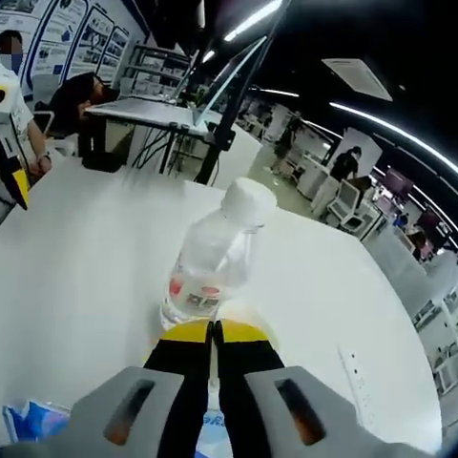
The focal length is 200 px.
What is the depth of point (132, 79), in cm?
318.9
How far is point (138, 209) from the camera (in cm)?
34.4
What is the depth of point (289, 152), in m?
4.371
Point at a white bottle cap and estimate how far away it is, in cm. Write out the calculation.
Pixel: (248, 202)
Edges: (227, 190), (267, 216)
Size in the image = √((267 - 227)² + (216 - 190)²) = 48 px
Physical size ≈ 2.9 cm
Depth = focal length × physical size / size in the image = 200 × 2.9 / 48 = 12.1 cm
